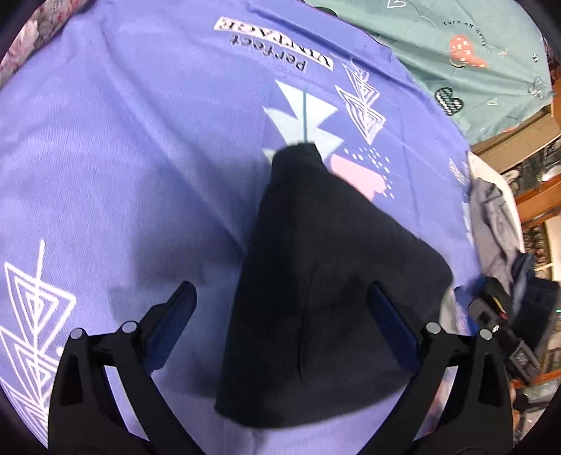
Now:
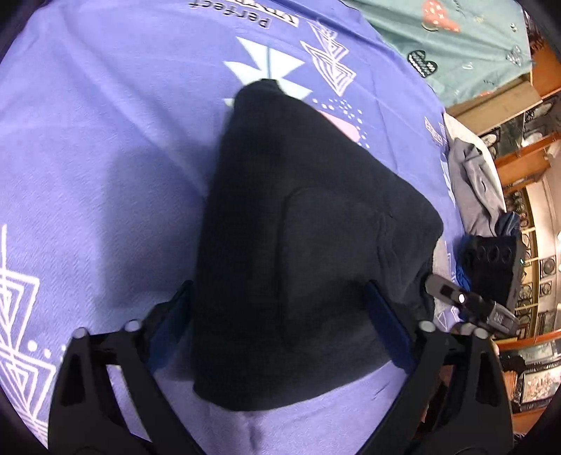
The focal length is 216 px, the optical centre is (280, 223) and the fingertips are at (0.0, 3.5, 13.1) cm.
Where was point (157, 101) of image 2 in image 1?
[200, 148]
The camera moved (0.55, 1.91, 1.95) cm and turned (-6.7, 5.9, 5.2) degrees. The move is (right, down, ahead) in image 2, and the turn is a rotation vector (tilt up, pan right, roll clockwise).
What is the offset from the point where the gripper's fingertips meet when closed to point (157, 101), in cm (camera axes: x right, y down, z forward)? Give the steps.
Same point in image 1: (200, 148)
Lens distortion: too large to triangulate
Estimated depth ≈ 11.9 cm
Right of the camera ≈ -8.9 cm
Down from the camera ≈ -8.8 cm
Offset = (right, down, depth) - fingertips = (-8.9, -8.8, 11.9) - (0.0, 3.5, 13.1) = (-8.9, -12.3, -1.2) cm
Would the fingertips close on that exact spot? no
